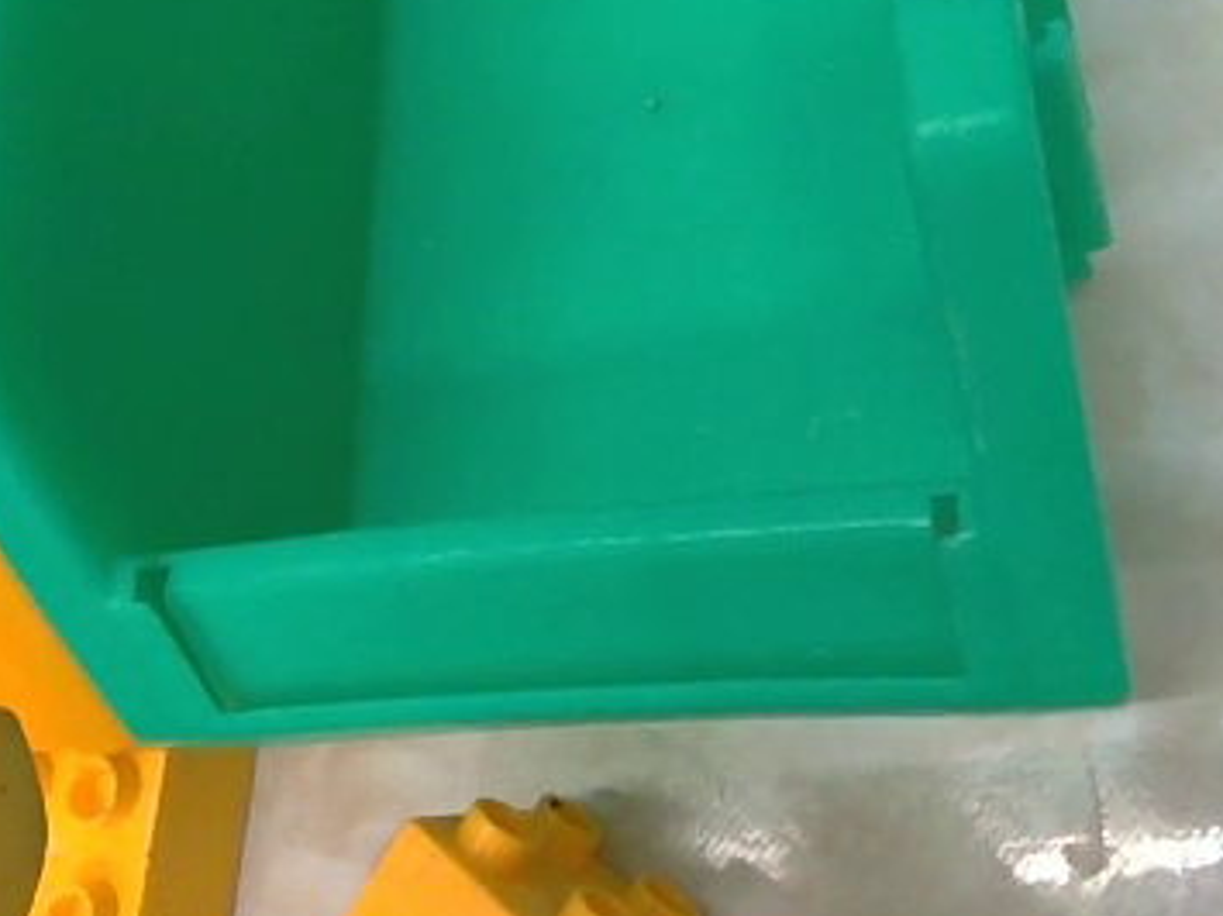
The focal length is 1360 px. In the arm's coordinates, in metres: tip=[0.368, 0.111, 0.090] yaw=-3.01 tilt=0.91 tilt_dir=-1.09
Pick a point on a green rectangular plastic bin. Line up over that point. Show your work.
Green rectangular plastic bin: pixel (494, 201)
Spot straight below the gripper: (968, 789)
Offset right in the picture: about -0.065 m
Offset up in the picture: about 0.086 m
Picture right, in the arm's axes = (cos(yaw), sin(yaw)) = (cos(-3.01), sin(-3.01)) = (-0.991, -0.131)
Picture up, in the arm's axes = (-sin(yaw), cos(yaw)) = (0.131, -0.991)
Move = offset right * picture right + offset up * picture up = -0.065 * (-0.991, -0.131) + 0.086 * (0.131, -0.991) = (0.076, -0.077) m
New position = tip + move = (0.368, 0.111) + (0.076, -0.077) = (0.444, 0.034) m
Distance to move = sqrt(0.076^2 + (-0.077)^2) = 0.108 m
Already lined up (within 0.02 m)? 0.108 >= 0.02, so no
